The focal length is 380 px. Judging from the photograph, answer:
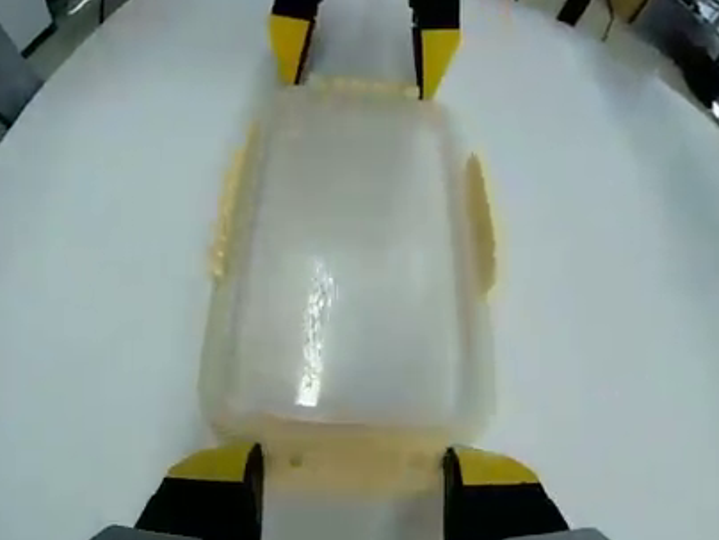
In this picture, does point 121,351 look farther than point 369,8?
No

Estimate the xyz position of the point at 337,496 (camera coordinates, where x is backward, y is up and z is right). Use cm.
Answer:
(-11.8, -8.1, -0.7)

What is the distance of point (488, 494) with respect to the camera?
2.97 inches

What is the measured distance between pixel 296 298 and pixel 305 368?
28mm

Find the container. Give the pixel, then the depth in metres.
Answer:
(349, 278), 0.153 metres

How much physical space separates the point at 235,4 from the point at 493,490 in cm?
34.3

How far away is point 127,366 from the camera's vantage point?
123 mm

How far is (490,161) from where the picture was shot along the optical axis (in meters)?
0.20

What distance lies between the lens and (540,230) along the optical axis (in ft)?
0.60

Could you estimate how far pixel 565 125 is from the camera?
23.3 cm

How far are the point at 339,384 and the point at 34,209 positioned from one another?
0.18 m

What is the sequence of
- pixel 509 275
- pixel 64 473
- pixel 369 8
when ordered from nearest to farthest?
pixel 64 473
pixel 509 275
pixel 369 8

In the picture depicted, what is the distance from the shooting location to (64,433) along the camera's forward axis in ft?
0.35

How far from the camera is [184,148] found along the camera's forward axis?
17.0 centimetres

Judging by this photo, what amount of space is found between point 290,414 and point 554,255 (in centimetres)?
14.9

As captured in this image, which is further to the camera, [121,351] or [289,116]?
[289,116]

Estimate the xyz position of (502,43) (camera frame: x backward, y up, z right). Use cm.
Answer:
(-27.3, 20.0, 12.7)

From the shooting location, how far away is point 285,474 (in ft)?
0.38
